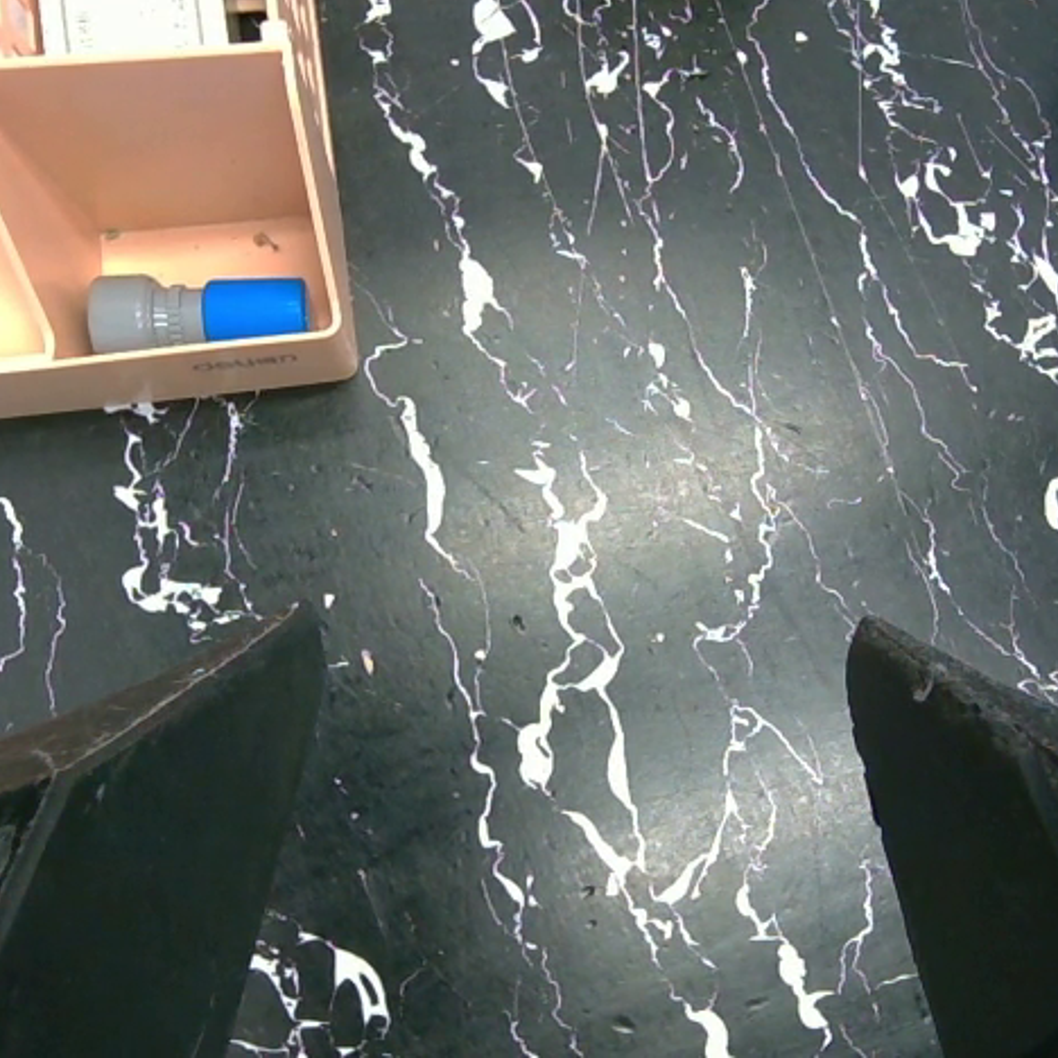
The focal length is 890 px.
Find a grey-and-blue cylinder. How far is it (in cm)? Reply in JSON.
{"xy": [134, 313], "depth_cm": 26.8}
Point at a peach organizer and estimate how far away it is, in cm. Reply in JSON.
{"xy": [44, 175], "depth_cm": 25.9}
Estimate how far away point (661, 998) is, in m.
0.287
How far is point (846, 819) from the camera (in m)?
0.303
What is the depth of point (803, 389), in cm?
32.6
